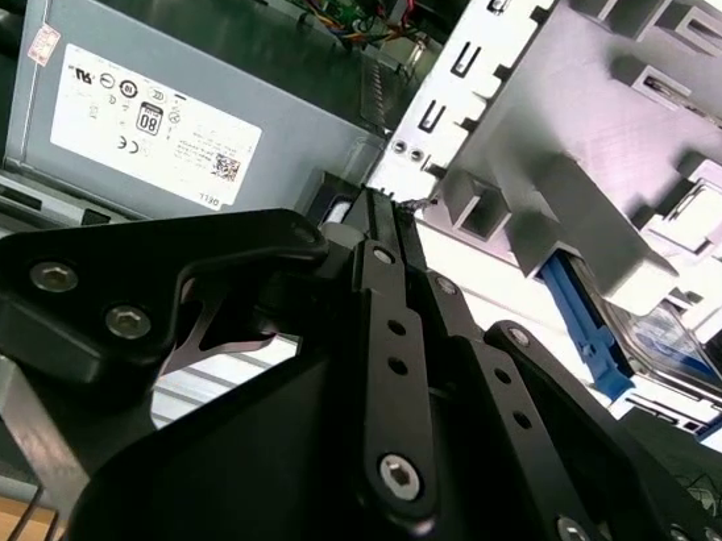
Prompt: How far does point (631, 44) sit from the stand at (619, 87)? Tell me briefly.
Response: ~1.1 inches

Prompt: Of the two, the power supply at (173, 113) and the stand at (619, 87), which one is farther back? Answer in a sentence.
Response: The stand is further.

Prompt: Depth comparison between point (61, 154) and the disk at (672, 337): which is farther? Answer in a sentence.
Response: The disk at (672, 337) is more distant.

